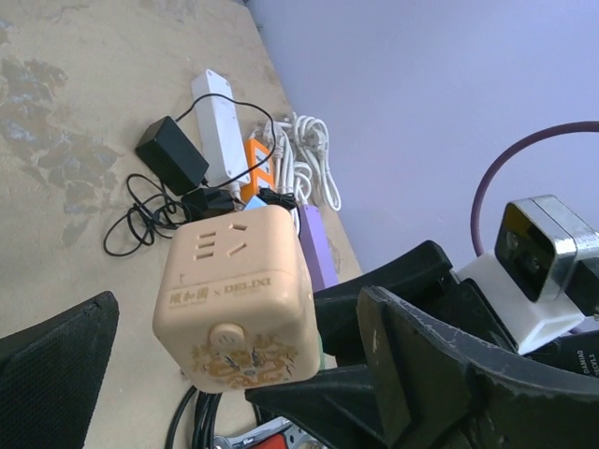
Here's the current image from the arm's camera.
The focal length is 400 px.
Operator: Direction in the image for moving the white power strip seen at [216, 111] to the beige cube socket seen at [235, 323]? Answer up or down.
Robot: Down
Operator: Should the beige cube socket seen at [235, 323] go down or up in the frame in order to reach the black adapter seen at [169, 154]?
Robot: Up
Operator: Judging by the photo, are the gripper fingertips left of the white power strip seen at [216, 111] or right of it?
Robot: Right
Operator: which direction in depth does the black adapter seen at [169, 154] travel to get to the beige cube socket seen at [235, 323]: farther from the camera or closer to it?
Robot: Closer
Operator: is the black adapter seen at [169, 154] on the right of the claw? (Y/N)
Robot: N
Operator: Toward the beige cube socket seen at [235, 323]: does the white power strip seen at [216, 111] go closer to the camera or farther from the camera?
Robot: Closer
